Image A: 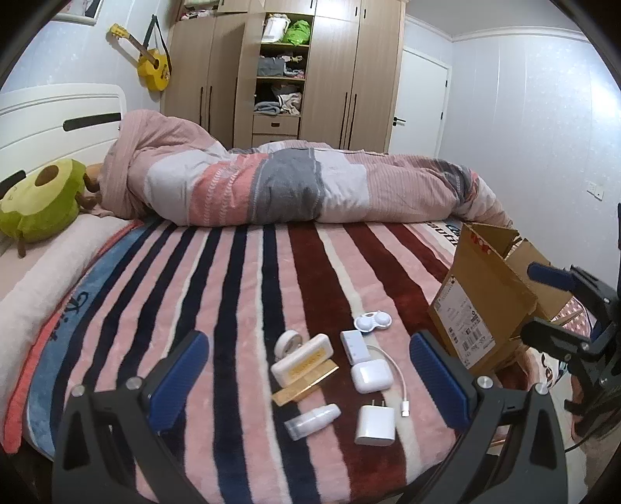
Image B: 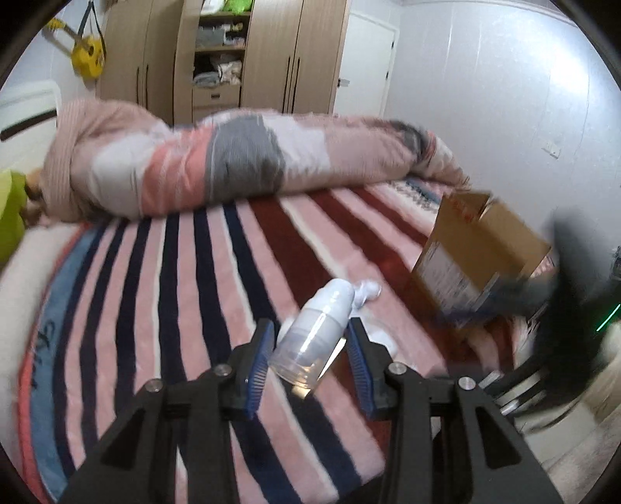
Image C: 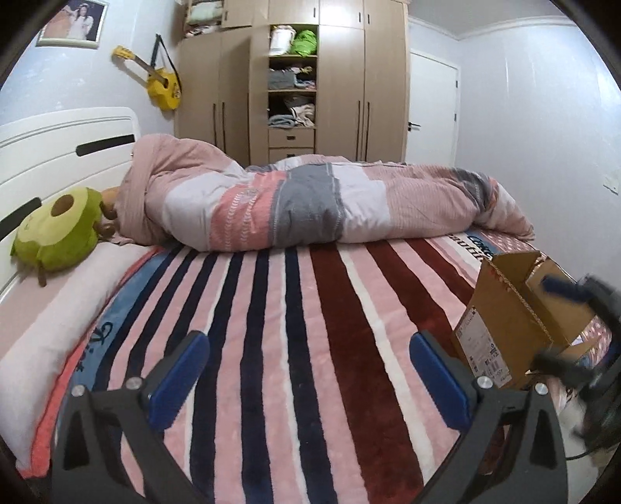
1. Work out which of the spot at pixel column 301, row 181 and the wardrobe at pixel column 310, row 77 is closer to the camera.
the spot at pixel column 301, row 181
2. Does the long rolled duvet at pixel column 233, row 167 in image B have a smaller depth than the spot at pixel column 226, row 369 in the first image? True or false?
false
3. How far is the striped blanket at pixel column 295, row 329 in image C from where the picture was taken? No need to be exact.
around 386 millimeters
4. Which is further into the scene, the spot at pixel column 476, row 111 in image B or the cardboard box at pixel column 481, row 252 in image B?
the spot at pixel column 476, row 111 in image B
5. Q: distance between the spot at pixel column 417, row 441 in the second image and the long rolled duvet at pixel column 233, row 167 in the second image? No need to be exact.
around 559 millimeters
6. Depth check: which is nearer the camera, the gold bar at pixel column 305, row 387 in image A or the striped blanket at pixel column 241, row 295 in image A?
the gold bar
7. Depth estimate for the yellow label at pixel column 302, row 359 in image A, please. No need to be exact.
around 275 millimeters
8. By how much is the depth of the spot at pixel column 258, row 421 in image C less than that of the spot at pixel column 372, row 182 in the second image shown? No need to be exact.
480 millimeters
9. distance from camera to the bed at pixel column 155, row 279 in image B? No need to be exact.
around 338 millimeters
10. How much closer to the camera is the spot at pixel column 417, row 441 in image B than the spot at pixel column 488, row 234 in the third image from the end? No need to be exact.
238 millimeters
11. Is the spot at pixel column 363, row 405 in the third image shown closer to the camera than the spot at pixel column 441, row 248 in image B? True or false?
true
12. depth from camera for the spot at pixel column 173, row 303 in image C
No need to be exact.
around 434 millimeters
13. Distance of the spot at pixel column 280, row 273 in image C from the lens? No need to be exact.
around 541 millimeters
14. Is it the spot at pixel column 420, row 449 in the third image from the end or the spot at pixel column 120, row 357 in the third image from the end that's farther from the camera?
the spot at pixel column 120, row 357 in the third image from the end
